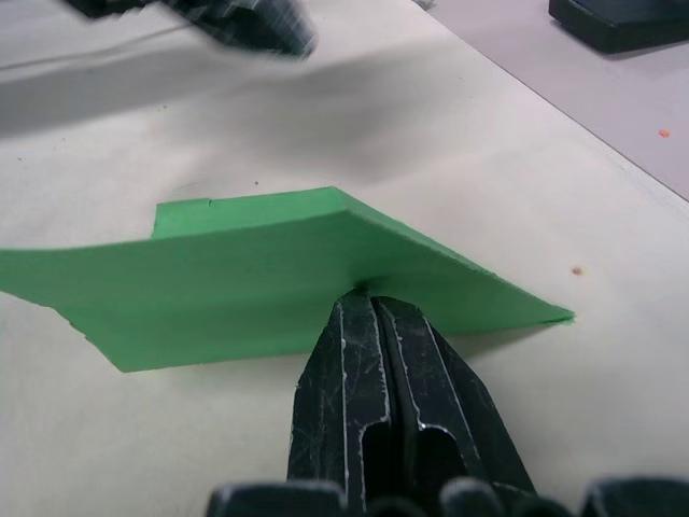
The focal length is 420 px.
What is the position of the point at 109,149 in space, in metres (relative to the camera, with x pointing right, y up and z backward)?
(-0.120, 0.054, -0.213)

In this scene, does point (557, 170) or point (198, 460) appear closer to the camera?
point (198, 460)

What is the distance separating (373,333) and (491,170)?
13.6 cm

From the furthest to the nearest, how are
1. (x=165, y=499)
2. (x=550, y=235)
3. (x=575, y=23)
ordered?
(x=575, y=23) > (x=550, y=235) > (x=165, y=499)

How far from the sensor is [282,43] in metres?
0.134

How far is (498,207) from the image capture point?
0.171m

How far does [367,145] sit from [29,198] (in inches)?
6.34

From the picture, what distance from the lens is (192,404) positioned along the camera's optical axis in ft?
0.423

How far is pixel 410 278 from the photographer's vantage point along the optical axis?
9.7cm

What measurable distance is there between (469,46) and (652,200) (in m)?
0.146

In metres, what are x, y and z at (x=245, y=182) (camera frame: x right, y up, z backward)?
(-0.045, 0.033, -0.190)

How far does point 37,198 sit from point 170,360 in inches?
5.04

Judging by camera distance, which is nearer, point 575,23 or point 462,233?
point 462,233

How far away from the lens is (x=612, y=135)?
0.198 m

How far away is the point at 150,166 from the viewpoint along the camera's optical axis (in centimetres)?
20.3

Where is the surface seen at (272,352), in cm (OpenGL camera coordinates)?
(-2.2, -2.9, -12.8)

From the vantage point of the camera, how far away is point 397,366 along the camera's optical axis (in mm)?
67

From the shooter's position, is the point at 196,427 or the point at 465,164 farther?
the point at 465,164

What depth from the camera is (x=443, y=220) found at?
167 millimetres

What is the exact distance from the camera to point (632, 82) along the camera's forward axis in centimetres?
22.5

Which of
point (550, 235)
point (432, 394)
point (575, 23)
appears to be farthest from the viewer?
point (575, 23)

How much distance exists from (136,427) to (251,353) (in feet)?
0.136
